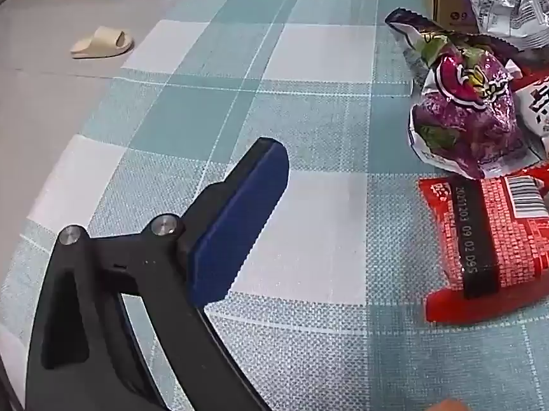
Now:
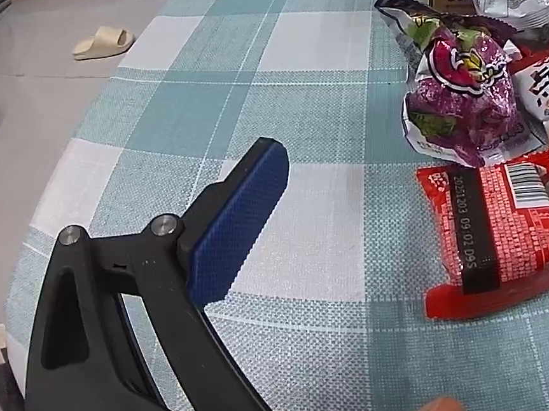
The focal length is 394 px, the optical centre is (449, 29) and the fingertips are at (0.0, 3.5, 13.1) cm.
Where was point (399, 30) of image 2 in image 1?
[407, 45]
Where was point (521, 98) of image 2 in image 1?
[521, 114]
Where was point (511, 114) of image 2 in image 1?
[511, 129]
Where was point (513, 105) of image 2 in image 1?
[513, 121]
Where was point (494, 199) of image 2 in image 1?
[495, 209]
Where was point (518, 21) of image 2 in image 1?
[519, 41]
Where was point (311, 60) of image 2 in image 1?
[315, 70]
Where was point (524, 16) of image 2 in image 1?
[525, 37]
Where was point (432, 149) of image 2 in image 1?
[436, 160]
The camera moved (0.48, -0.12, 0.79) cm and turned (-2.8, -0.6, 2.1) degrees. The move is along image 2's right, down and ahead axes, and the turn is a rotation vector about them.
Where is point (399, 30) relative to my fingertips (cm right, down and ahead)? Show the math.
In image 1: (407, 45)
Lens distortion: small
With the camera's turn undone = (407, 45) rotated by (2.8, 0.6, -2.1) degrees = (411, 27)
Shift in x = 411 - 399 = 12 px
Pixels from centre = 411 - 449 = -38 px
Depth = (focal length × move right - pixels from centre × move ahead) / shift = (394 × 0.48 - (-38) × 0.79) / 12 = (189.12 - (-30.02)) / 12 = 219.14 / 12 = 18.3 cm
Right of the camera = (x - centre x) × depth / focal length = (399 - 449) × 18.3 / 394 = -2.3 cm
Down from the camera = (y - centre y) × depth / focal length = (30 - 29) × 18.3 / 394 = 0.0 cm
From the fingertips = (right, down, depth) - fingertips = (-2.3, 0.0, 18.3) - (0.0, 3.5, 13.1) = (-2.3, -3.5, 5.2) cm
Between the fingers? no
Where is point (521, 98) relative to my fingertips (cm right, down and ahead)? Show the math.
In image 1: (521, 114)
Lens distortion: small
With the camera's turn undone = (521, 114) rotated by (2.8, 0.6, -2.1) degrees = (527, 91)
Shift in y = 91 - 98 = -7 px, too small to triangulate
Depth by eye ≈ 20.6 cm
Right of the camera = (x - centre x) × depth / focal length = (521 - 449) × 20.6 / 394 = 3.8 cm
Down from the camera = (y - centre y) × depth / focal length = (98 - 29) × 20.6 / 394 = 3.6 cm
From the fingertips = (right, down, depth) - fingertips = (3.8, 3.6, 20.6) - (0.0, 3.5, 13.1) = (3.8, 0.1, 7.5) cm
Between the fingers? no
